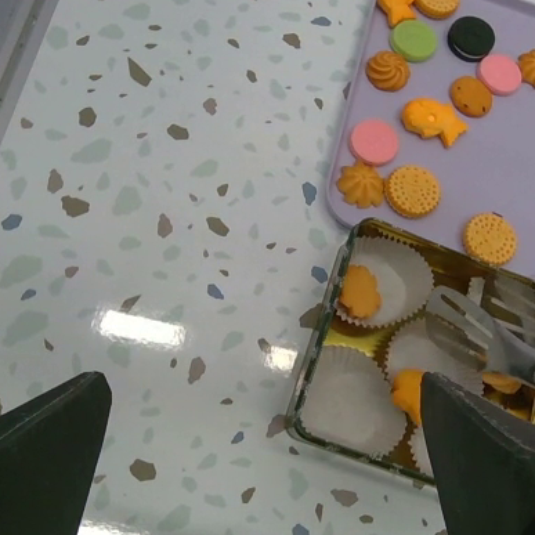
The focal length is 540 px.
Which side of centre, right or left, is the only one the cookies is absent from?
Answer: left
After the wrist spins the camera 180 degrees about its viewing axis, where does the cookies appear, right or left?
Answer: left
